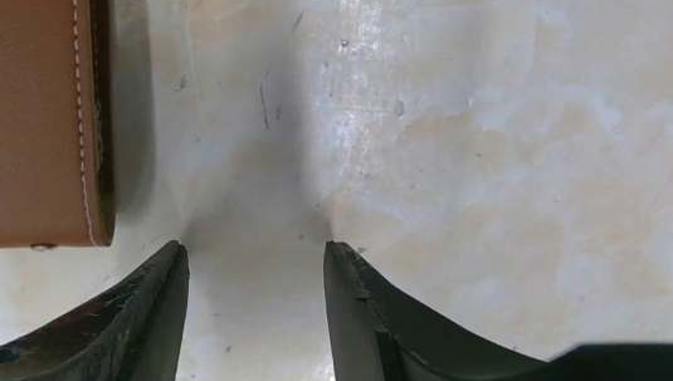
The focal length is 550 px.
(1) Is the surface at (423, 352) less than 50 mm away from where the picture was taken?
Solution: no
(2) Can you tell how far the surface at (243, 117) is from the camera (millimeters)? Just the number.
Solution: 139
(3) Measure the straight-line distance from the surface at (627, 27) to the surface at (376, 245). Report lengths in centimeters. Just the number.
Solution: 8.9
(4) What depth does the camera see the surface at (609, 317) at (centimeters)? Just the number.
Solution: 18.9
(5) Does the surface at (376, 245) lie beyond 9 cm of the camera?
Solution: yes
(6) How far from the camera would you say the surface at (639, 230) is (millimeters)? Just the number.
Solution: 178
